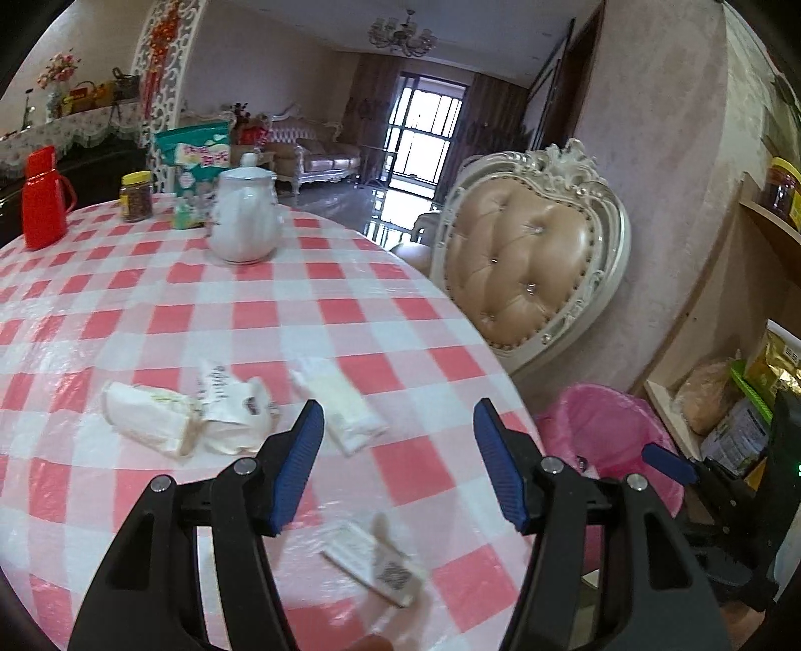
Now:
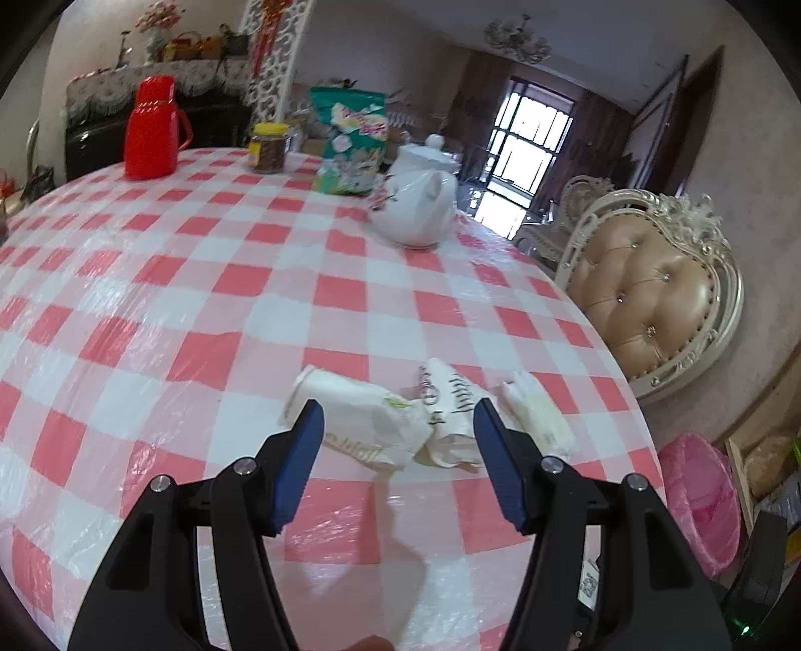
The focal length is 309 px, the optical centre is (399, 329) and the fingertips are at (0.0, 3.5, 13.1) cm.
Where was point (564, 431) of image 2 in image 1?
[360, 409]
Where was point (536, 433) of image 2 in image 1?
[324, 415]
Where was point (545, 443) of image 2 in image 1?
[333, 424]
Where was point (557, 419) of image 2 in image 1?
[350, 398]
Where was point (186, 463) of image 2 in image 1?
[60, 469]
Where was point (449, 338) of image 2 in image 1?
[258, 340]
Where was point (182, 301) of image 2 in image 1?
[60, 351]
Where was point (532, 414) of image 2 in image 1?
[317, 397]
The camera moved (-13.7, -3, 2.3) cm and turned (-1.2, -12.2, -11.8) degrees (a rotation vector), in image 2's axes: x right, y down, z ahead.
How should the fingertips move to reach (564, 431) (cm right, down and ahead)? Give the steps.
Match in image 1: (360, 409)
Lens distortion: too large to triangulate
Depth ~ 23.1 cm
Right of the camera ~ 14.4 cm
Down from the camera ~ 8.9 cm
From the fingertips = (right, down, depth) - fingertips = (14.4, 8.9, 23.1) - (0.0, 3.5, 13.1) = (14.4, 5.4, 10.0) cm
Would the fingertips close on that exact spot? no
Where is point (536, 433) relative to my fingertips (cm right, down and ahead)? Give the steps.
Match in image 1: (324, 415)
Lens distortion: too large to triangulate
Depth ~ 23.1 cm
Right of the camera ~ 11.5 cm
Down from the camera ~ 8.8 cm
From the fingertips = (right, down, depth) - fingertips = (11.5, 8.8, 23.1) - (0.0, 3.5, 13.1) = (11.5, 5.3, 10.0) cm
Would the fingertips close on that exact spot? no
